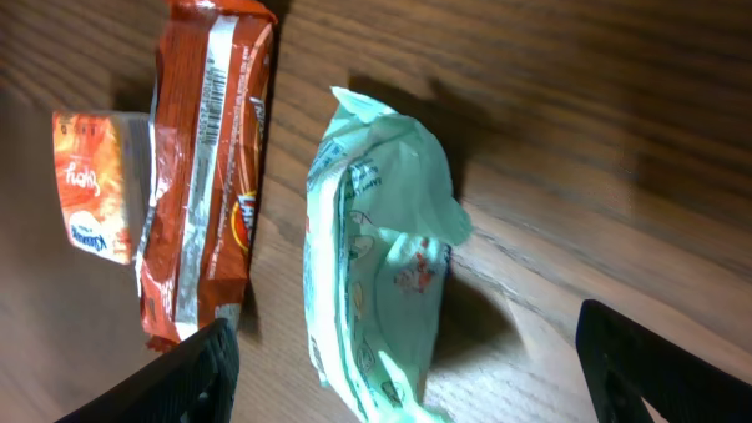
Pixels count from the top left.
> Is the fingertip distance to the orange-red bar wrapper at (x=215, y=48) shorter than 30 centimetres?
Yes.
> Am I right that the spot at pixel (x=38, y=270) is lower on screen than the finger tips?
No.
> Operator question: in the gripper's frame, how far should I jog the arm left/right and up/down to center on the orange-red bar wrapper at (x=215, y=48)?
7.4 centimetres left and 5.8 centimetres up.
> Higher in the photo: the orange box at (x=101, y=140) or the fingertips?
The orange box at (x=101, y=140).
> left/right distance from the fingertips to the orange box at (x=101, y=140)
13.8 centimetres left.
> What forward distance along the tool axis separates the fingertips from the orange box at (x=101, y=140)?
10.9 centimetres.
